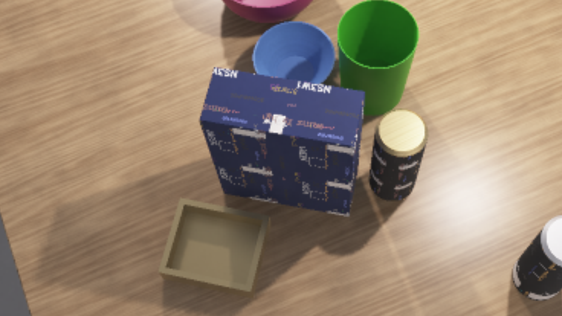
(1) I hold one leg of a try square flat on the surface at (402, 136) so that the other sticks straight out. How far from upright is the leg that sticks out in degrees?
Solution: 0
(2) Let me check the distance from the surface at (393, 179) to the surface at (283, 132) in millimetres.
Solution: 164
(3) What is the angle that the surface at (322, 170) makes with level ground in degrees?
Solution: 90
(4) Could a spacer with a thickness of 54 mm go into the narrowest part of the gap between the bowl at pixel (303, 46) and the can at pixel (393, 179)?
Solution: yes
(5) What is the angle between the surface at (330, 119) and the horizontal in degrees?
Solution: 0
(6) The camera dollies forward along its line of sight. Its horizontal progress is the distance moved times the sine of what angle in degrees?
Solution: 24
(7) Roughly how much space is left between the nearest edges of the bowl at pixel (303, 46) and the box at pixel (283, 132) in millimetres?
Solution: 62
